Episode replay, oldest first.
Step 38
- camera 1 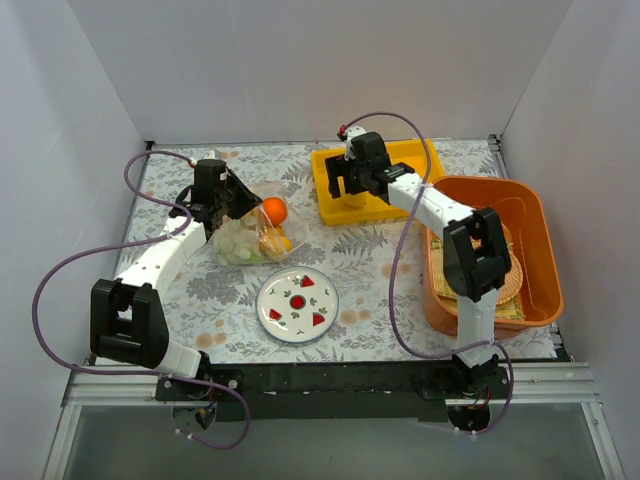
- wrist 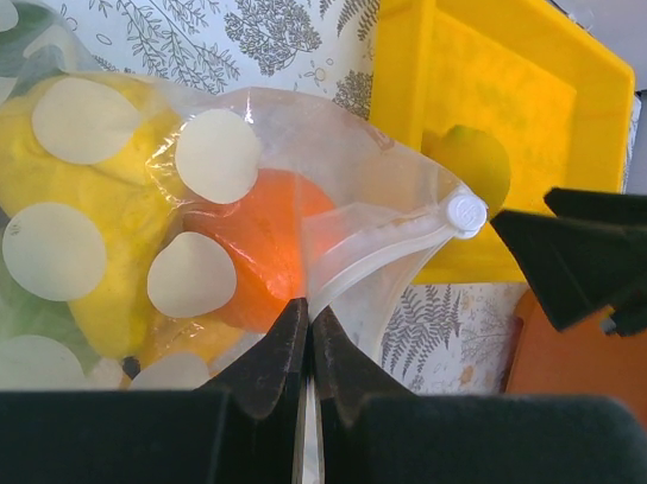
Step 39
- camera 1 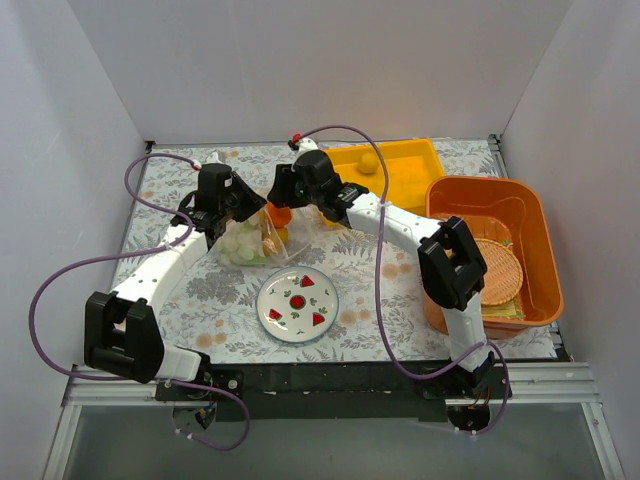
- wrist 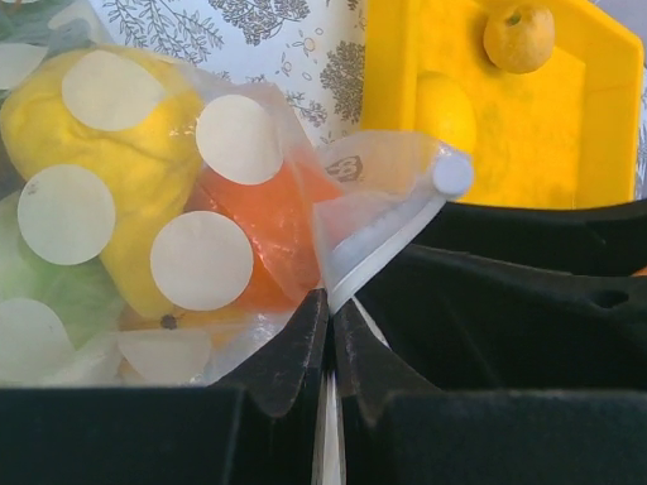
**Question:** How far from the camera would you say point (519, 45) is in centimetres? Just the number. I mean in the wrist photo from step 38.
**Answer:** 47.2

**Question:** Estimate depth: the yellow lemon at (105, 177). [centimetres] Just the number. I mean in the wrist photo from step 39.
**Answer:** 15.5

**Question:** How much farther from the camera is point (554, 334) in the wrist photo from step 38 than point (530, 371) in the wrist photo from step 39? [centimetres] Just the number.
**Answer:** 36.7

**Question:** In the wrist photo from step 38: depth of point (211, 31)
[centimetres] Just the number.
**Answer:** 28.7

